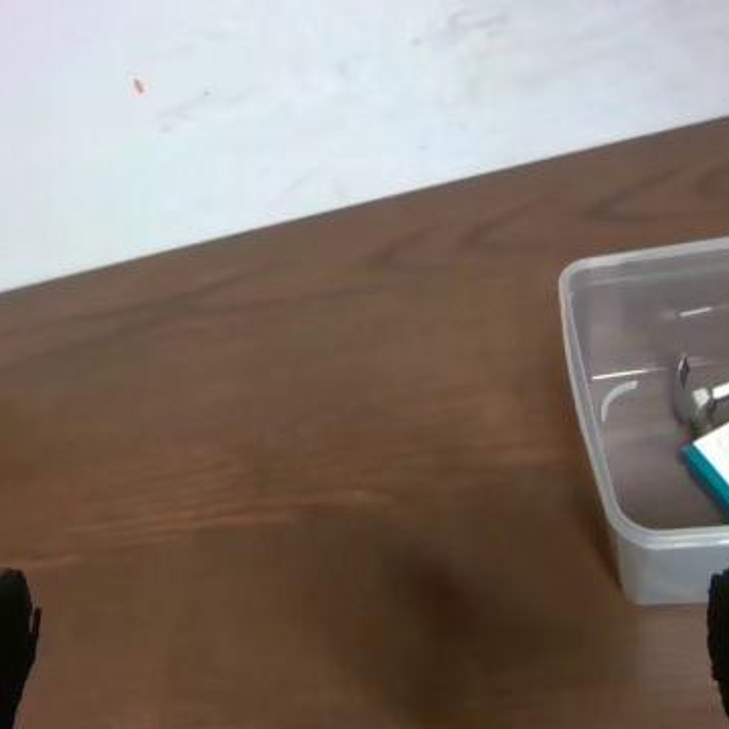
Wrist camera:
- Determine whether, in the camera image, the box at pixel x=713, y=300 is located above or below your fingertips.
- The box at pixel x=713, y=300 appears above the fingertips in the camera image.
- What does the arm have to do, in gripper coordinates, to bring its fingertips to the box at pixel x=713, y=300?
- Move the gripper 20.1 centimeters to the right, 7.0 centimeters down and 31.0 centimeters forward.
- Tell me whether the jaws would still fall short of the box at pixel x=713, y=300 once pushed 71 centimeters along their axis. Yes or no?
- No
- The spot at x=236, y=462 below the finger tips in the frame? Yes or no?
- No.
